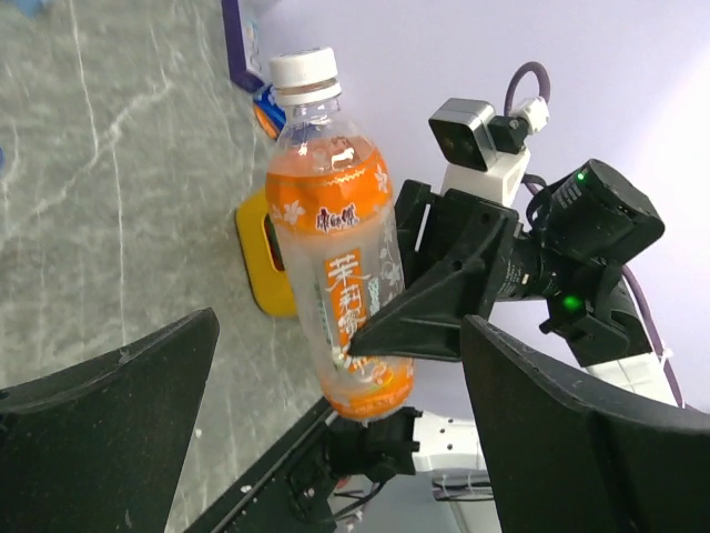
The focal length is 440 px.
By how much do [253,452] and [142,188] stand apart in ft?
1.138

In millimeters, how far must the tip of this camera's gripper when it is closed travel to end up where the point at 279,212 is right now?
85

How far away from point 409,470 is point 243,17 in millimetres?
780

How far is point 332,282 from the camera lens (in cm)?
22.7

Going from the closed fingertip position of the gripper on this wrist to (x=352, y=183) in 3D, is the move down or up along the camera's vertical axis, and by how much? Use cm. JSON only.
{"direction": "up", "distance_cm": 5.7}

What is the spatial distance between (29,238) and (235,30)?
53.7 centimetres

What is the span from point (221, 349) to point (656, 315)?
66.1 cm

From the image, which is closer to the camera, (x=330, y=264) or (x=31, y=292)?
(x=330, y=264)

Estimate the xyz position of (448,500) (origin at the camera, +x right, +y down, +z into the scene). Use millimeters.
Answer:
(195, 472, 881)

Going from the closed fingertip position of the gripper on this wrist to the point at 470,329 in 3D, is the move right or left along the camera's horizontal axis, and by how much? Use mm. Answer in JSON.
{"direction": "right", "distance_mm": 42}

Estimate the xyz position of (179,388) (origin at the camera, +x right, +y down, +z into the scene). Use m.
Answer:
(-0.048, 0.033, 0.119)

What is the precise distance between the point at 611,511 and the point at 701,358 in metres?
0.794

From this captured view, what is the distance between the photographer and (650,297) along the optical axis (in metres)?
0.679

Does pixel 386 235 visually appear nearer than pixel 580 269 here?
Yes

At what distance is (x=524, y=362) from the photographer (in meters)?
0.098

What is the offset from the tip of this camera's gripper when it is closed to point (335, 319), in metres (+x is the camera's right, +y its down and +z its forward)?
(-0.004, 0.010, 0.091)

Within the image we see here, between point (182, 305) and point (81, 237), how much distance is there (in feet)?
0.427

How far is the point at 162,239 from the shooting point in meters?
0.516

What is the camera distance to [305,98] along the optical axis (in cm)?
19.6

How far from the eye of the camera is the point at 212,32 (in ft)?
2.413

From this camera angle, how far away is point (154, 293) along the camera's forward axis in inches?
19.05

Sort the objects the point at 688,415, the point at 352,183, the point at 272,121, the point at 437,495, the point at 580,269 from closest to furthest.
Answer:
the point at 688,415
the point at 352,183
the point at 580,269
the point at 272,121
the point at 437,495

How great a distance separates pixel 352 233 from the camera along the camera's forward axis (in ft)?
0.700

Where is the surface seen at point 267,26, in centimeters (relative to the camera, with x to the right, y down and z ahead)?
(-17.0, -48.1, 85.3)

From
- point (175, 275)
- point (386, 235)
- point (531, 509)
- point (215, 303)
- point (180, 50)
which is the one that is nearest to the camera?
point (531, 509)

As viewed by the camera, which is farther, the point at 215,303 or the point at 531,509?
the point at 215,303

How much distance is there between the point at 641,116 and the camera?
2.072ft
